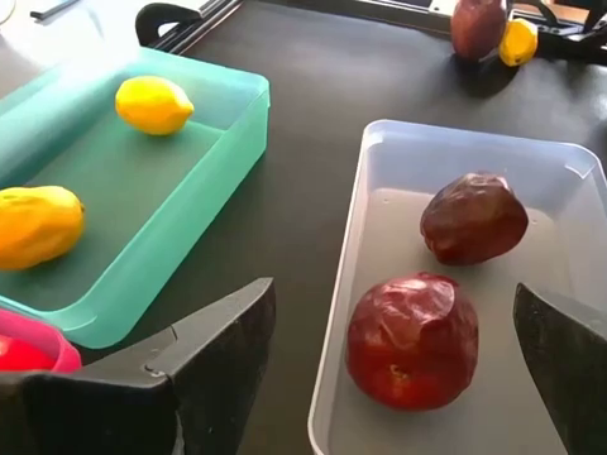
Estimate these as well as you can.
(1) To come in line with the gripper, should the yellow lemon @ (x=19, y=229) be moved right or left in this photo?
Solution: Right
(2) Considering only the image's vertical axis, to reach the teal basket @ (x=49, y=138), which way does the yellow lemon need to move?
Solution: Up
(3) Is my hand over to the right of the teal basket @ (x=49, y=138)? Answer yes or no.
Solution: Yes
